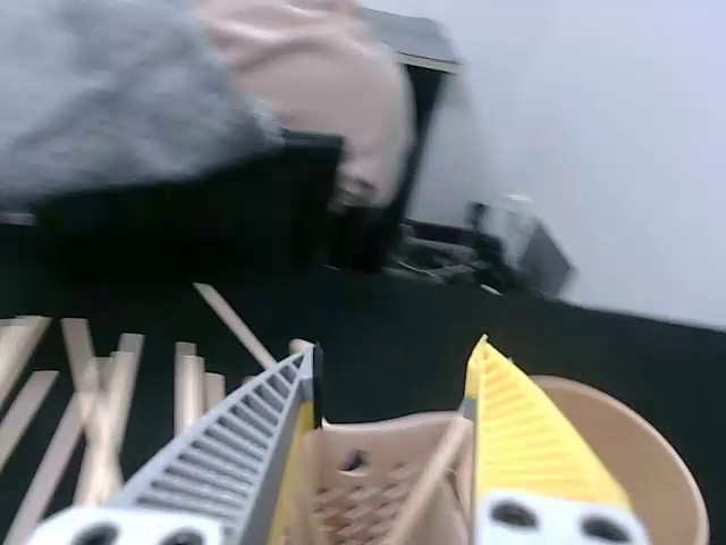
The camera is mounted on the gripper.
So how far away from us is the spot at pixel [534, 239] in this picture?

1284 mm

The spot at pixel [179, 463] is how far from the camera?

87 mm

What's the as-the-crow-flies distance from the spot at pixel [175, 67] to the spot at pixel [487, 512]?

388 mm

Nearer to camera: the spot at pixel [175, 67], or the spot at pixel [487, 512]?

the spot at pixel [487, 512]

In this picture, how far from the camera is the spot at pixel [592, 110]?

1075 mm

Tell me the distance from the viewpoint to the spot at pixel [214, 333].

444 mm

How far is the spot at pixel [227, 497] from me, looking through this camera?

82 mm

